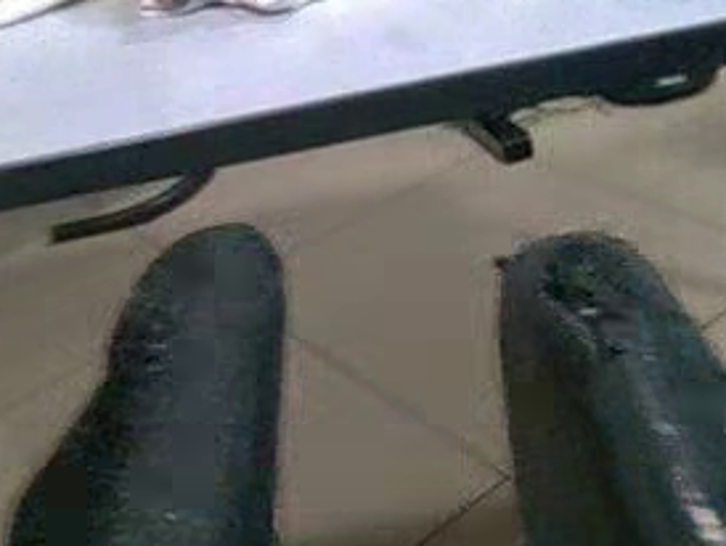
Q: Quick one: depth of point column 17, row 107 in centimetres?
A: 36.2
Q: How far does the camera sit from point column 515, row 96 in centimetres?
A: 34.2
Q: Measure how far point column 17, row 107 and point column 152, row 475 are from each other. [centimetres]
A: 32.4
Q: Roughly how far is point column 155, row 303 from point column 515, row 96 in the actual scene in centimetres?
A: 27.4
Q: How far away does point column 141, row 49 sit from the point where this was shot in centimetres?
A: 39.1
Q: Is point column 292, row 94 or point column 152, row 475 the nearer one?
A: point column 152, row 475
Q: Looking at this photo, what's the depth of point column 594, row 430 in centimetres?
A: 7.2
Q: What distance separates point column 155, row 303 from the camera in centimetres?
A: 8.1
